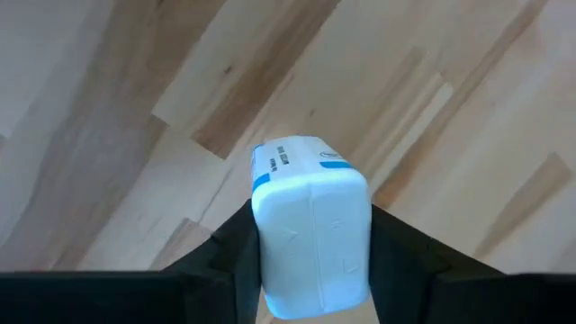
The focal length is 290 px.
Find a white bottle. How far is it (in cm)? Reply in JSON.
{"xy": [310, 196], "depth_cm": 8.3}
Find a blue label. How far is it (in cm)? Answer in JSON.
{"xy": [330, 165], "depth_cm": 9.1}
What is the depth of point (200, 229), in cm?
17.0
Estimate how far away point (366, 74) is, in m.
0.162
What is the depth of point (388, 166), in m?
0.182
